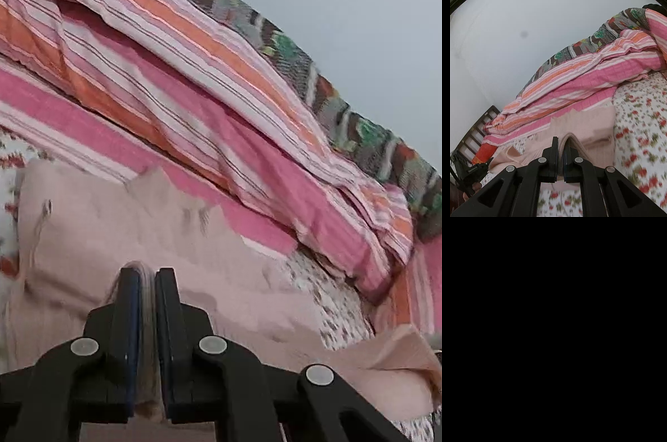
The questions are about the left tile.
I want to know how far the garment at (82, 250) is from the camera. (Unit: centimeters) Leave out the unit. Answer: 26.2
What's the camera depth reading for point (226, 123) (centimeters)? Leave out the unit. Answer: 47.7
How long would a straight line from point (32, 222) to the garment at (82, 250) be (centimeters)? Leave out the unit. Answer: 4.7
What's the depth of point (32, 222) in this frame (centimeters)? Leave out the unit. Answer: 24.9
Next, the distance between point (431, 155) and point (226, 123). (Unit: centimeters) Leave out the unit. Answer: 68.8
